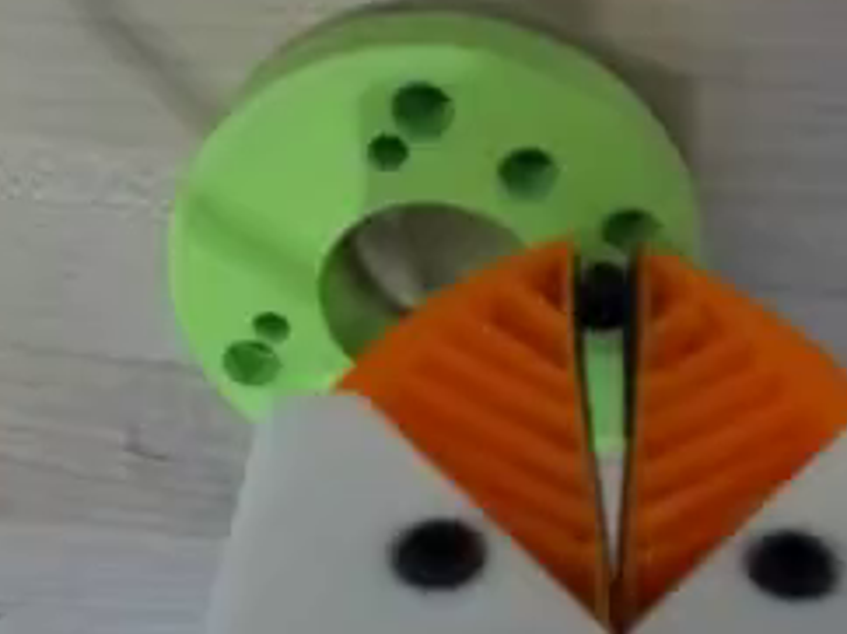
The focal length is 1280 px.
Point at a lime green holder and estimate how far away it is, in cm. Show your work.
Pixel: (421, 106)
Opposite edges: (169, 265), (636, 95)
Apparent span = sqrt((636 - 169)^2 + (265 - 95)^2) = 497 px
Physical span ≈ 8.3 cm
Distance from the camera = focal length * physical span / apparent span = 1280 * 8.3 / 497 = 21.4 cm
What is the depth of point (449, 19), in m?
0.20
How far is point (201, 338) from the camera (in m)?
0.22
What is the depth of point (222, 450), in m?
0.26
